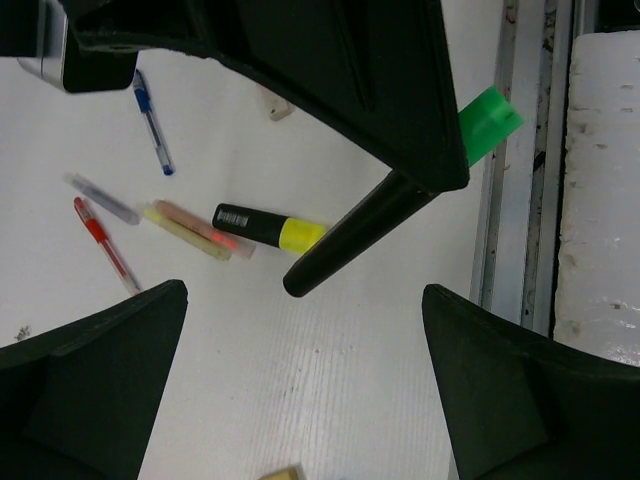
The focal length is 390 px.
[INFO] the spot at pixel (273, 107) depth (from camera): 35.1 cm
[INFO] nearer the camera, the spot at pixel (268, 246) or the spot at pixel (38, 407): the spot at pixel (38, 407)
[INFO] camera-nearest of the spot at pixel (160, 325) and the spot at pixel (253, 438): the spot at pixel (160, 325)
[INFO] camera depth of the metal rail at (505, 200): 29.5 cm
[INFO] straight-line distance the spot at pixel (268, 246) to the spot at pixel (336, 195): 7.2 cm
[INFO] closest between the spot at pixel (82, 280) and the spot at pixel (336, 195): the spot at pixel (336, 195)
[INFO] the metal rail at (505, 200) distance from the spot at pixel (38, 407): 30.4 cm
